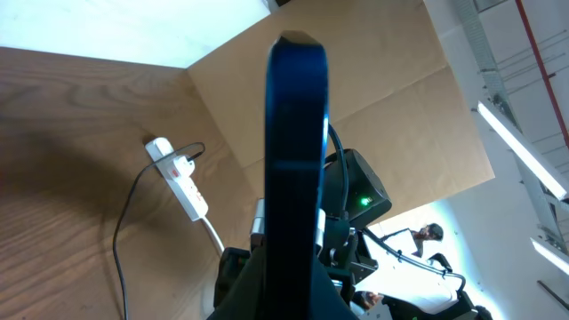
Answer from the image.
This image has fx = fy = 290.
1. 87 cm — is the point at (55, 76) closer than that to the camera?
yes
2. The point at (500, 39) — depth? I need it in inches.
100.9
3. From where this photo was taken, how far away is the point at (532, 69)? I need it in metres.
2.566
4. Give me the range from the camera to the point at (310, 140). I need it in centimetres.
5.2
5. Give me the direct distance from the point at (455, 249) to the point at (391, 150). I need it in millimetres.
3393
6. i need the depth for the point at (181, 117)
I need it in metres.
0.837
